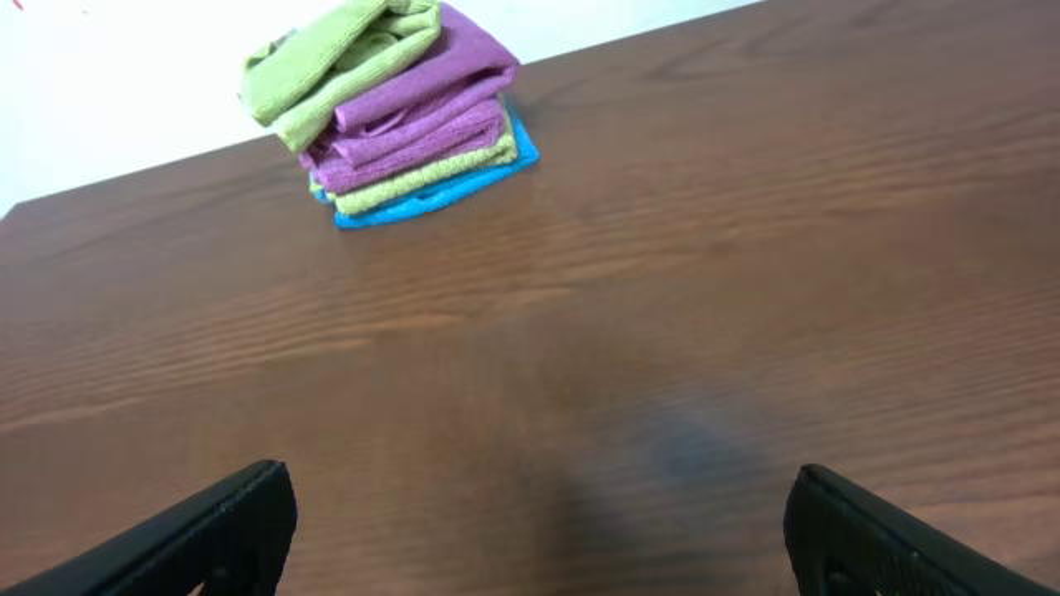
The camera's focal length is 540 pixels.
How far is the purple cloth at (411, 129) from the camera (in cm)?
39.7
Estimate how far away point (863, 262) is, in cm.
30.7
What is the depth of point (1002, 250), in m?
0.293
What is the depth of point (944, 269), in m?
0.293
